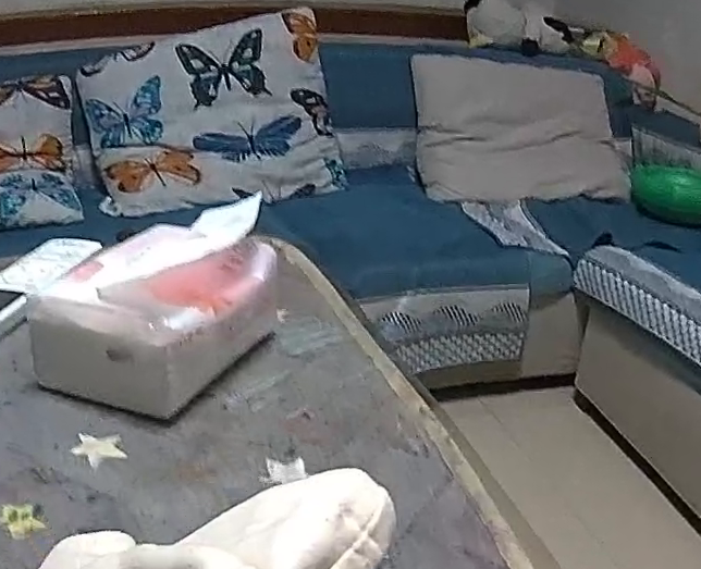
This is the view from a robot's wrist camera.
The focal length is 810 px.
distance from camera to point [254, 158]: 77 inches
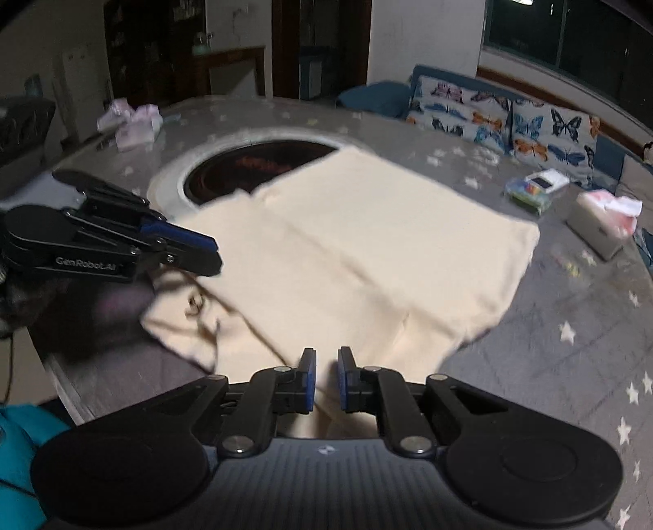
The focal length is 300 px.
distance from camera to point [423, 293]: 9 inches
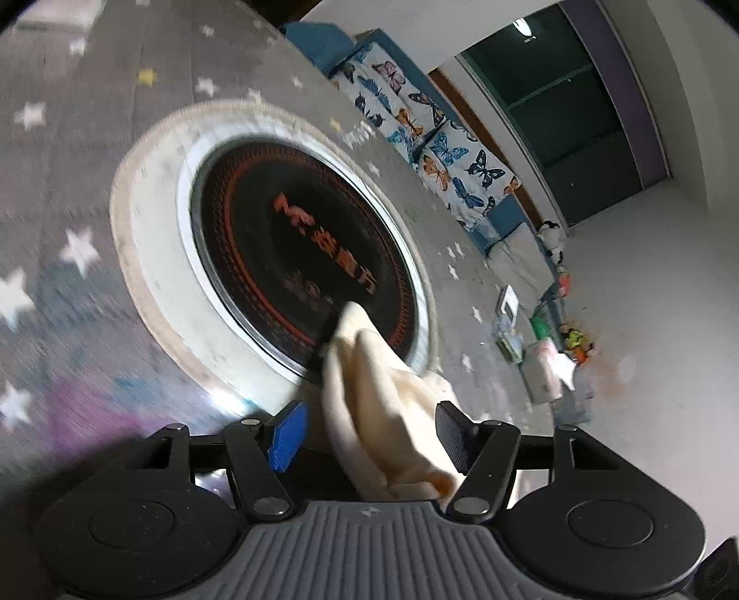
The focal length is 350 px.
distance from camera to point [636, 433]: 64 inches
